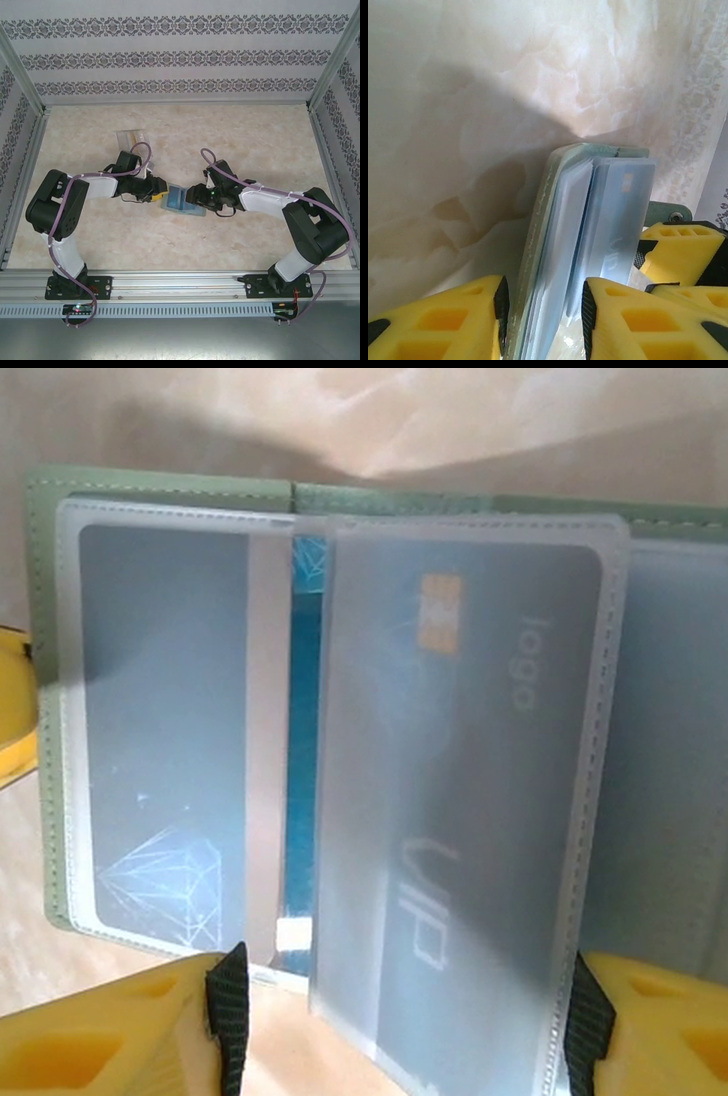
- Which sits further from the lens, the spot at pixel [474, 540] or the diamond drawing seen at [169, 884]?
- the diamond drawing seen at [169, 884]
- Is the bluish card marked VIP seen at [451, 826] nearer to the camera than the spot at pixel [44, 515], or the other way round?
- the bluish card marked VIP seen at [451, 826]
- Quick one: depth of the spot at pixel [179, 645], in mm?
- around 132 millimetres
